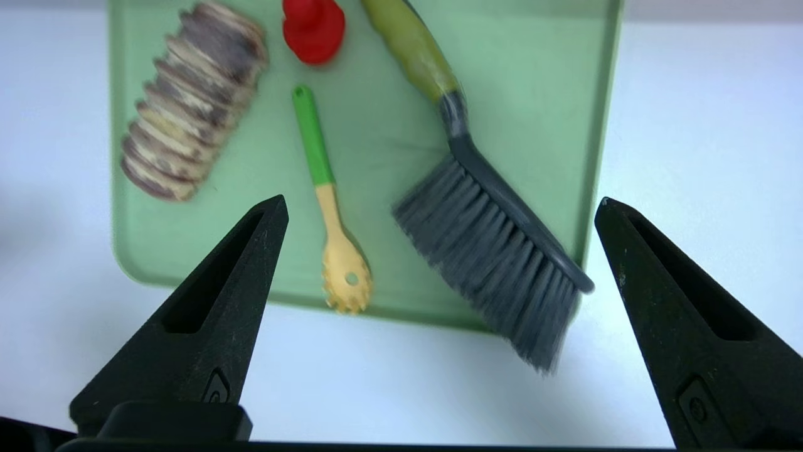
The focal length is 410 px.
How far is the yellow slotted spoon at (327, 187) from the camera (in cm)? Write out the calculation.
Physical span ≈ 17.5 cm
Edges: (308, 88), (353, 313)
Apparent span = sqrt((353 - 308)^2 + (313 - 88)^2) = 229 px
Distance = focal length * physical span / apparent span = 410 * 17.5 / 229 = 31.3 cm
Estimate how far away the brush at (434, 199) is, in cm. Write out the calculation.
Physical span ≈ 7.2 cm
Edges: (398, 223), (489, 164)
Apparent span = sqrt((489 - 398)^2 + (223 - 164)^2) = 108 px
Distance = focal length * physical span / apparent span = 410 * 7.2 / 108 = 27.3 cm
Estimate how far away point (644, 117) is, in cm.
27.7
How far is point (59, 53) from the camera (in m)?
0.35
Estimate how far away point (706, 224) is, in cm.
27.7
